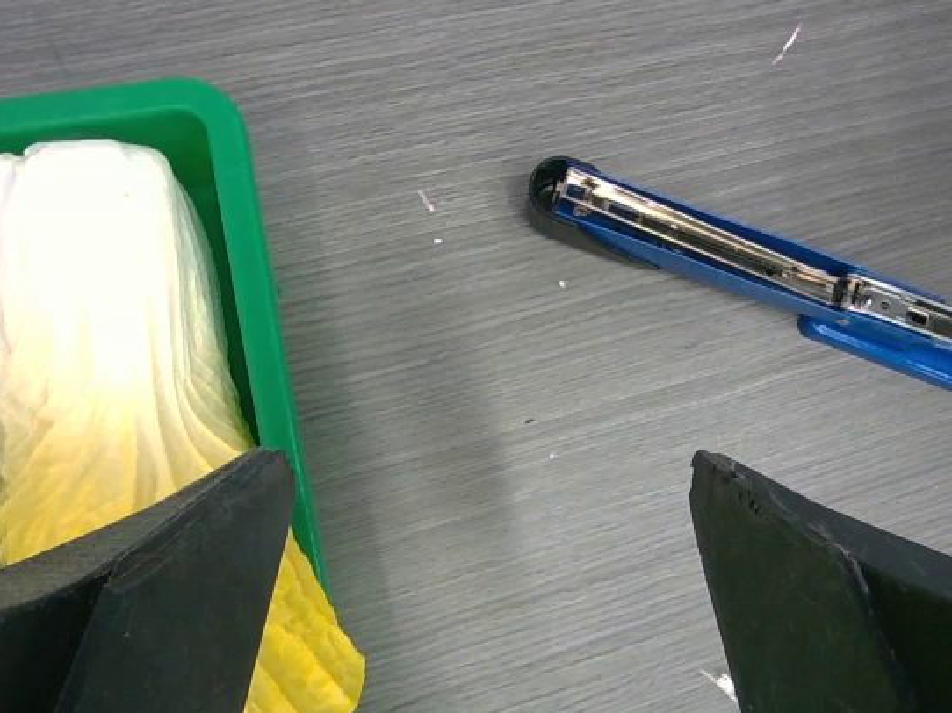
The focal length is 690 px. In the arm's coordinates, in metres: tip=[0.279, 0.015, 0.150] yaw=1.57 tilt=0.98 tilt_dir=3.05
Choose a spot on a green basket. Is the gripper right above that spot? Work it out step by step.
Green basket: at (180, 116)
Going straight down, the gripper lands at: (449, 459)
Offset right in the picture ≈ -0.090 m
Offset up in the picture ≈ 0.110 m
Picture right, in the arm's axes = (cos(yaw), sin(yaw)) = (cos(1.57), sin(1.57)) = (0.001, 1.000)
Picture up, in the arm's axes = (-sin(yaw), cos(yaw)) = (-1.000, 0.001)
Move = offset right × picture right + offset up × picture up = -0.090 × (0.001, 1.000) + 0.110 × (-1.000, 0.001) = (-0.110, -0.090) m
Goal = tip + move = (0.279, 0.015) + (-0.110, -0.090) = (0.169, -0.075) m
Distance to move = √((-0.110)² + (-0.090)²) = 0.142 m
Lined up (within 0.02 m)? 0.142 ≥ 0.02, so no
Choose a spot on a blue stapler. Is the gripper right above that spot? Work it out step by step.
Blue stapler: at (879, 318)
Going straight down, the gripper lands at: (449, 459)
Offset right in the picture ≈ 0.178 m
Offset up in the picture ≈ 0.057 m
Picture right, in the arm's axes = (cos(yaw), sin(yaw)) = (cos(1.57), sin(1.57)) = (0.001, 1.000)
Picture up, in the arm's axes = (-sin(yaw), cos(yaw)) = (-1.000, 0.001)
Move = offset right × picture right + offset up × picture up = 0.178 × (0.001, 1.000) + 0.057 × (-1.000, 0.001) = (-0.057, 0.178) m
Goal = tip + move = (0.279, 0.015) + (-0.057, 0.178) = (0.222, 0.193) m
Distance to move = √((-0.057)² + 0.178²) = 0.187 m
Lined up (within 0.02 m)? 0.187 ≥ 0.02, so no
